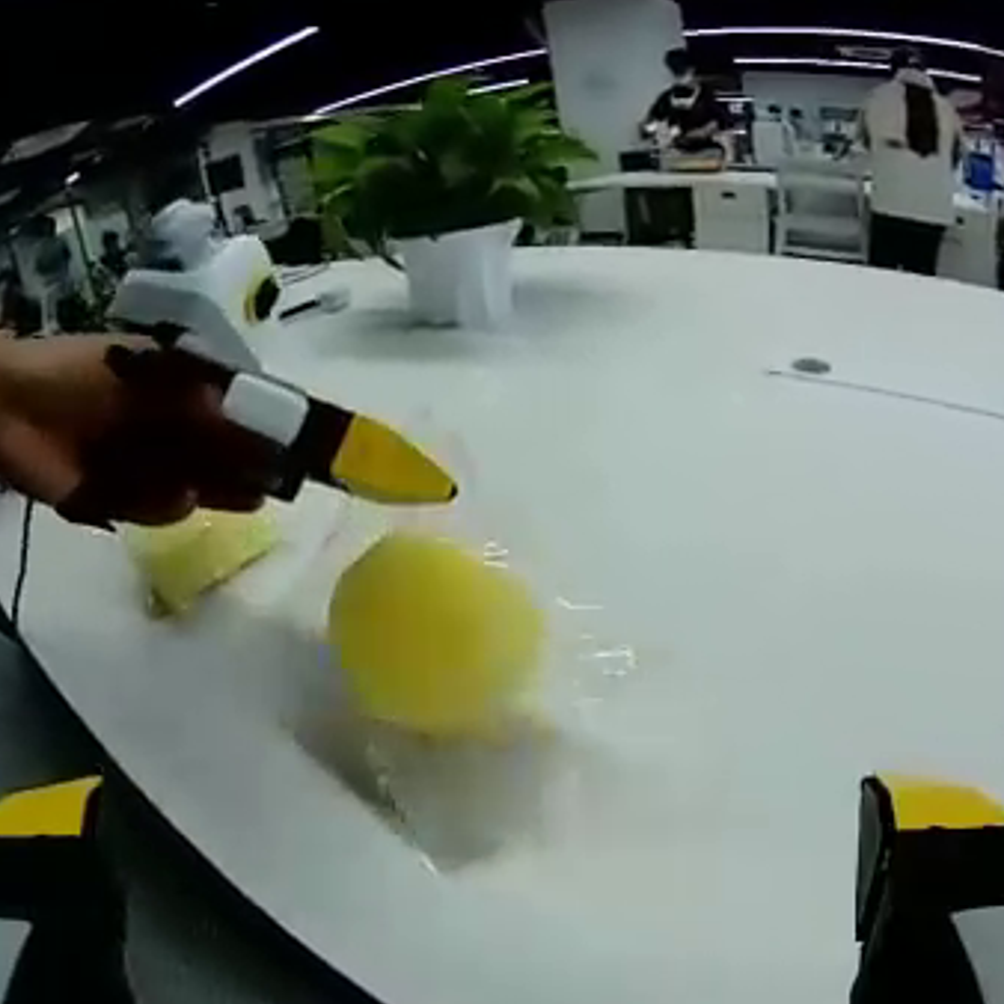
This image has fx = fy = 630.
Prompt: Give the depth of the potted plant relative to the camera. Give it in centimeters. Return JSON.
Response: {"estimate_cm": 67}

Prompt: Is the round yellow silicone block's width under 6 cm? Return JSON.
Response: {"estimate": false}

Prompt: What's the camera depth reading for the round yellow silicone block, in centimeters? Return JSON.
Response: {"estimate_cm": 23}

